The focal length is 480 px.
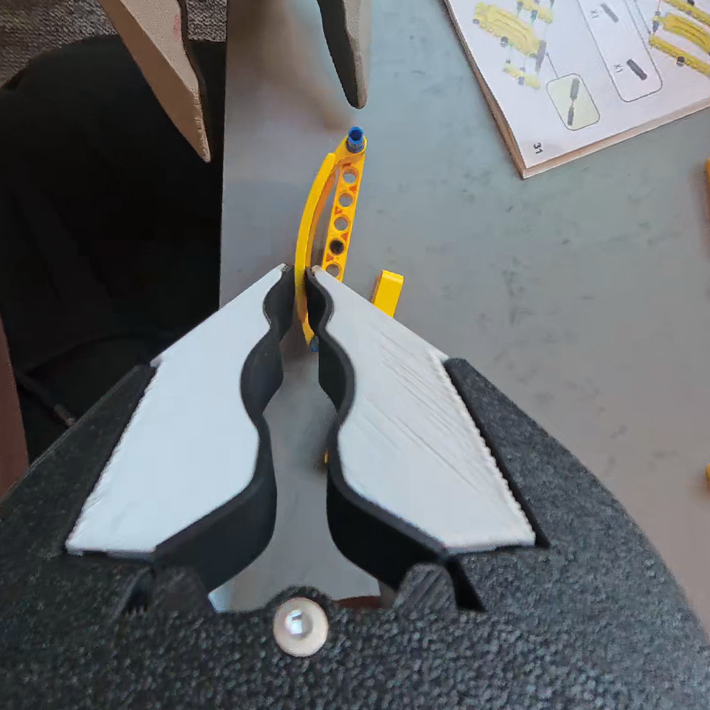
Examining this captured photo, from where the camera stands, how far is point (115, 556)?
62 millimetres

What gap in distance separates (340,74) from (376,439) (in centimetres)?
13.7

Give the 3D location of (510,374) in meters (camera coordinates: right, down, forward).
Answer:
(0.056, 0.006, 0.186)

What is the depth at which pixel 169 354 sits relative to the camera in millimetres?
95

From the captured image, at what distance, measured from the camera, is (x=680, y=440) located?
7.74 inches

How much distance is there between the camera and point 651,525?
0.194m

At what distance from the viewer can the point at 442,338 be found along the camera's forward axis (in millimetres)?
182

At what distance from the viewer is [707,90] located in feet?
0.653

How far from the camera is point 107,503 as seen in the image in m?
0.067

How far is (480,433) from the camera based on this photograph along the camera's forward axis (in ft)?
0.278

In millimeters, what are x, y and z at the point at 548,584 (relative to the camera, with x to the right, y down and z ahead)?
(23, 28, 65)

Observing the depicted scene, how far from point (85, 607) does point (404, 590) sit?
38mm

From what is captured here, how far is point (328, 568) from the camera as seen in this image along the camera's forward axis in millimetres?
174

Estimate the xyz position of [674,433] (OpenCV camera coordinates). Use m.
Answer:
(0.117, 0.028, 0.196)
